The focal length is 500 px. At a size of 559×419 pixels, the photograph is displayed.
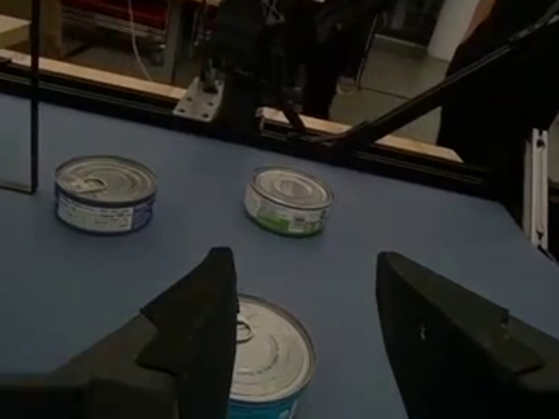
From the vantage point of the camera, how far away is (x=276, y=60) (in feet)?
1.96

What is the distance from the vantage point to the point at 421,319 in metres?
0.08

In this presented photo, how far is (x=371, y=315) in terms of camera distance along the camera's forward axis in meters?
0.39

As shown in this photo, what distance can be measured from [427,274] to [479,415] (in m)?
0.03

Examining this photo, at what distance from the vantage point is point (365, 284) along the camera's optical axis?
0.43 meters

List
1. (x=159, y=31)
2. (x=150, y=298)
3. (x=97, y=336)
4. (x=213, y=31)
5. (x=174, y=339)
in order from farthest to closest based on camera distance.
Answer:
1. (x=159, y=31)
2. (x=213, y=31)
3. (x=150, y=298)
4. (x=97, y=336)
5. (x=174, y=339)

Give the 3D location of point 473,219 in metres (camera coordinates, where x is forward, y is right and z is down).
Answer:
(0.596, 0.230, 0.011)

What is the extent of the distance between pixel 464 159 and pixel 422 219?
7.37 inches

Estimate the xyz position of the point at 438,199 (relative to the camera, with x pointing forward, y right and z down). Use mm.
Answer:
(628, 198, -13)

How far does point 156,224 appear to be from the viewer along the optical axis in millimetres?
431

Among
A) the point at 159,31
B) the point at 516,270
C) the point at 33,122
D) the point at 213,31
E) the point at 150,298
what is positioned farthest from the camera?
the point at 159,31

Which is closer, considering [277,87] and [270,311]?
[270,311]

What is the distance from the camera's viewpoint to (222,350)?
88mm

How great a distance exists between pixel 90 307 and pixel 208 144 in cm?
32.2

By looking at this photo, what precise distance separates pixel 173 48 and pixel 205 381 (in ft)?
10.35

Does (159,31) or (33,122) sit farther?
(159,31)

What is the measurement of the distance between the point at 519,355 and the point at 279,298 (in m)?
0.33

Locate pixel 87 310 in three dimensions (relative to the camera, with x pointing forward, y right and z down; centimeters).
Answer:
(32.4, -12.6, 6.6)

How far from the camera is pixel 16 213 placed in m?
0.40

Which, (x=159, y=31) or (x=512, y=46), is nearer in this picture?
(x=512, y=46)

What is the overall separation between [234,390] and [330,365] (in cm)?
9.6

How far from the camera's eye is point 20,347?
0.942 feet

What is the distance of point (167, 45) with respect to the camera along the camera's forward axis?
3021 mm
